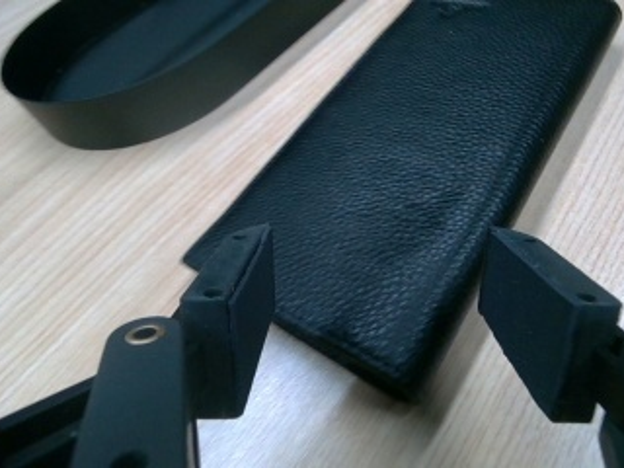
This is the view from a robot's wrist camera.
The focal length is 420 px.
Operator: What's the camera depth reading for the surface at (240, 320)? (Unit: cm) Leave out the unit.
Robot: 7.6
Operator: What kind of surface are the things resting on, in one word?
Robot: Table
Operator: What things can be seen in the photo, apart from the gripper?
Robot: A black leather wallet or case and a dark, rounded tray
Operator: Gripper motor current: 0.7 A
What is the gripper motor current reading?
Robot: 0.7 A
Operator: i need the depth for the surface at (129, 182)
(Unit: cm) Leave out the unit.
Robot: 21.1
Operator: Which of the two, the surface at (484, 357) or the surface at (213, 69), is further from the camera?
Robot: surface at (213, 69)
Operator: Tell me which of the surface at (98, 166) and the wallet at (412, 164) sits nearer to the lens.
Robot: wallet at (412, 164)
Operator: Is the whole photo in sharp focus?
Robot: No, it's somewhat soft and grainy
